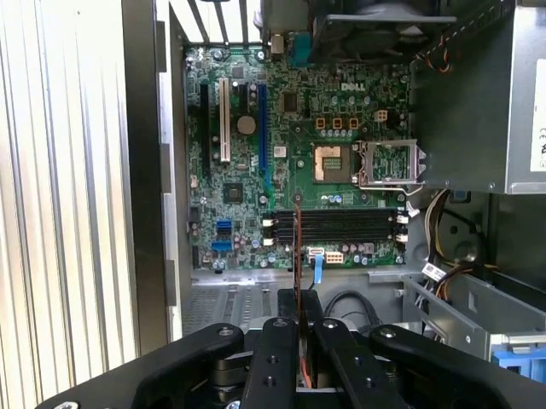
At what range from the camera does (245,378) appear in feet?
0.35

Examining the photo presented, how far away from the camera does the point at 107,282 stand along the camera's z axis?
15.44 inches

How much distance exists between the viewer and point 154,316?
223mm

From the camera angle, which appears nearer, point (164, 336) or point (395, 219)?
point (164, 336)

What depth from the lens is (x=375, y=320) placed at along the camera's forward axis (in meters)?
0.40

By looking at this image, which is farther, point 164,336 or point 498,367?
point 164,336

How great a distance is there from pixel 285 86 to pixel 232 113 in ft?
0.21

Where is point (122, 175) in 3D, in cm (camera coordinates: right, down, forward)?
(-17.1, -3.7, 38.0)

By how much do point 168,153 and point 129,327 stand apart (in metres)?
0.27

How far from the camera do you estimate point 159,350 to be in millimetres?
98

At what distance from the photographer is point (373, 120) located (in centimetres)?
37.3

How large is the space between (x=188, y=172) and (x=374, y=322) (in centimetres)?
27.7

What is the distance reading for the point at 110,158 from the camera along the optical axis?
0.38m

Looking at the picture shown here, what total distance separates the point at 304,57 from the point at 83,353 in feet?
1.38

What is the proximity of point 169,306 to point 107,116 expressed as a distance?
0.25m

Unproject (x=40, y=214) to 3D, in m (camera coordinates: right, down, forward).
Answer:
(-0.267, 0.007, 0.382)

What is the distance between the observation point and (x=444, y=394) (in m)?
0.09

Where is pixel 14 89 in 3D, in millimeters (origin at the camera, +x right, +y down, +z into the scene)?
(-284, -131, 365)

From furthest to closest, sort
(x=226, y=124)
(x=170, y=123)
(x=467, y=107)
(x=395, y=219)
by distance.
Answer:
(x=395, y=219), (x=226, y=124), (x=467, y=107), (x=170, y=123)

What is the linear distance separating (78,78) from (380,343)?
0.40 m

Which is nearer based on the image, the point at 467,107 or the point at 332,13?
the point at 332,13

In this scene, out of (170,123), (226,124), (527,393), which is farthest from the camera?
(226,124)

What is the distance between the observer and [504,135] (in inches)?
9.48
